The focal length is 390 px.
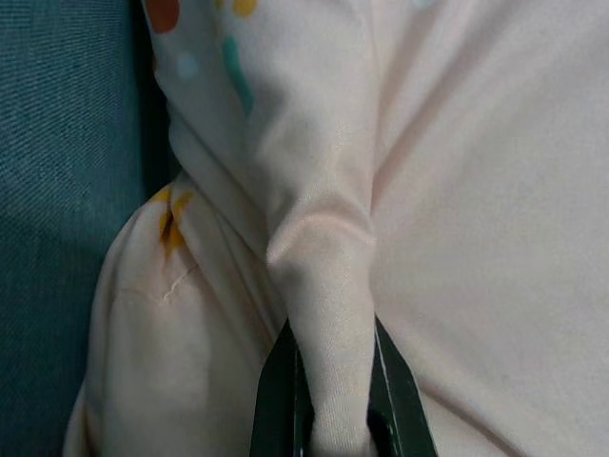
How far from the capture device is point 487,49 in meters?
0.114

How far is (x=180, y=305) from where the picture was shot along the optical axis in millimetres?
114

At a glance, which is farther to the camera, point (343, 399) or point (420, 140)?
point (420, 140)

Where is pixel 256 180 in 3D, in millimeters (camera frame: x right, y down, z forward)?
(-12, -11, 89)

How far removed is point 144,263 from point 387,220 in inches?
2.87

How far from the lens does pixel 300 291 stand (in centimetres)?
7.3

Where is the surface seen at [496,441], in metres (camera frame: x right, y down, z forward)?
(0.045, 0.051, 0.091)

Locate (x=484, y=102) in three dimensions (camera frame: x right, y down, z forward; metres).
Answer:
(0.052, -0.036, 0.112)

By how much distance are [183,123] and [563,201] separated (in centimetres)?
11.8

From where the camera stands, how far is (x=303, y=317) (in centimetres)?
7.1

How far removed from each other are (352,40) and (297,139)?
2.6cm

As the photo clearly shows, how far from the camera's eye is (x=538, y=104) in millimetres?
113

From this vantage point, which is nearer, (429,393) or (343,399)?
(343,399)

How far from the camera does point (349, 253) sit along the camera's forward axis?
75 mm

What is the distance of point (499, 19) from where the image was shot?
0.379ft

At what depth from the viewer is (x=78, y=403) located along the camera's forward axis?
3.89 inches

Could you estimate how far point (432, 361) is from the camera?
9.5 centimetres

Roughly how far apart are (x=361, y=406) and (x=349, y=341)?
11mm
